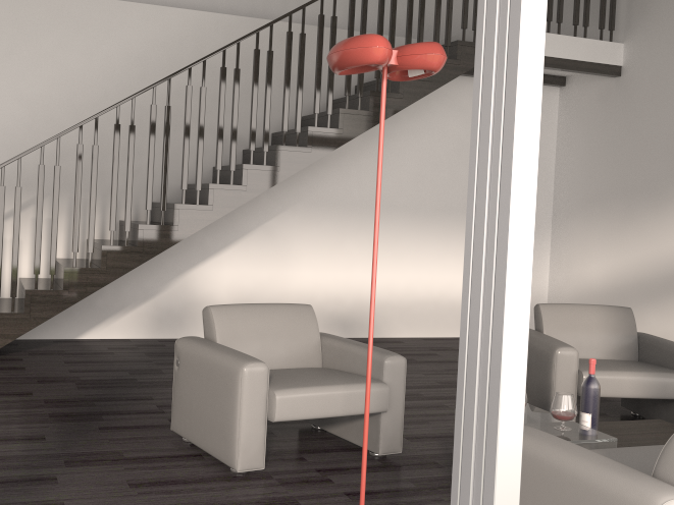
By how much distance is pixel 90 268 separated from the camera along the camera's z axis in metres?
6.97

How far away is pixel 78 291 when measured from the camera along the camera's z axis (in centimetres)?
695

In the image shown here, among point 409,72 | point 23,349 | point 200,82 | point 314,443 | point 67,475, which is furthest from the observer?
point 200,82

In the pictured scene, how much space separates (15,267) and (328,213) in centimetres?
310

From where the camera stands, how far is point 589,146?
915cm

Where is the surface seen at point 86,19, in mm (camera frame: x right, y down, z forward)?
(-2185, -2030, 7784)

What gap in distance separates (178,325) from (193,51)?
2504 millimetres

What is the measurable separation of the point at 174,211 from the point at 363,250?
2.34 metres

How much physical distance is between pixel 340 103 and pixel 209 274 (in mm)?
1999

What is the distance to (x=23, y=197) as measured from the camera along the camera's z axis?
7.69m

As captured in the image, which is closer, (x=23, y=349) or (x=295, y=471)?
(x=295, y=471)

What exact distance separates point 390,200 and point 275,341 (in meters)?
4.28

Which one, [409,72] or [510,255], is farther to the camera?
[409,72]

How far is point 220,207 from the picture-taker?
733 centimetres

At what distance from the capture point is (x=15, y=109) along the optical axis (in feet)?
25.0

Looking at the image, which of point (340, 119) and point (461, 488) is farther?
point (340, 119)

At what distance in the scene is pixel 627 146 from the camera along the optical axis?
340 inches

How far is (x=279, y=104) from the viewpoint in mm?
8493

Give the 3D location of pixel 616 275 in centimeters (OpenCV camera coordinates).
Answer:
(269, 22, 873)

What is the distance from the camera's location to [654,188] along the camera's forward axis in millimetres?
8278

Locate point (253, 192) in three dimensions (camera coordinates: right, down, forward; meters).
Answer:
(-0.69, -0.49, 7.42)

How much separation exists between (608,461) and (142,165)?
606cm

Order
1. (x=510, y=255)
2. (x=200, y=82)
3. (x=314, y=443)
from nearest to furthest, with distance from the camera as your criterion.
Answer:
(x=510, y=255) → (x=314, y=443) → (x=200, y=82)
